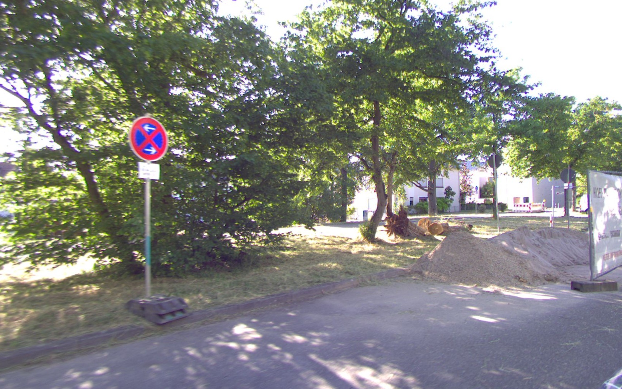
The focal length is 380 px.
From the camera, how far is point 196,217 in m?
8.38

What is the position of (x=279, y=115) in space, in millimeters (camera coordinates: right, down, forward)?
(-741, -1814, 9067)

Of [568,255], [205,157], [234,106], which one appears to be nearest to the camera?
[205,157]

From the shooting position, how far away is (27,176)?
24.8ft

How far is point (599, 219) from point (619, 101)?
27.8 meters

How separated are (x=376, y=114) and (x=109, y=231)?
28.7 ft

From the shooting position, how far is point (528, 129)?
81.5 feet

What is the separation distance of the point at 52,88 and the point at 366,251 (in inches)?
313

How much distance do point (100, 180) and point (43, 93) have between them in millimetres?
2012

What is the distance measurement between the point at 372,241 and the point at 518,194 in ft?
226

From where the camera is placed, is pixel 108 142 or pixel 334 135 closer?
pixel 108 142

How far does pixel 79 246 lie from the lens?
23.1ft

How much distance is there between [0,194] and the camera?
7794mm

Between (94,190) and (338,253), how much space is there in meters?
6.27

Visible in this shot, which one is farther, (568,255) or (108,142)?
(568,255)

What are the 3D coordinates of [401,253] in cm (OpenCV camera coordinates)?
(237, 150, 997)

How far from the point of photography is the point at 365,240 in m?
13.1

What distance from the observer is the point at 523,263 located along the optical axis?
7.54 metres

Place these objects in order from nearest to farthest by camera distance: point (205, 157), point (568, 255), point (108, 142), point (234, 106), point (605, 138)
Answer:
point (108, 142), point (205, 157), point (234, 106), point (568, 255), point (605, 138)

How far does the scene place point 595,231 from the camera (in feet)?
21.4

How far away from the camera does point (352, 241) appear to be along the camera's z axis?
42.7 ft

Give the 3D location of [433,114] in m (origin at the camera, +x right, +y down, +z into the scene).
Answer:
(5.36, -3.34, 16.51)

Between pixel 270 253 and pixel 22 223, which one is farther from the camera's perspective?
pixel 270 253
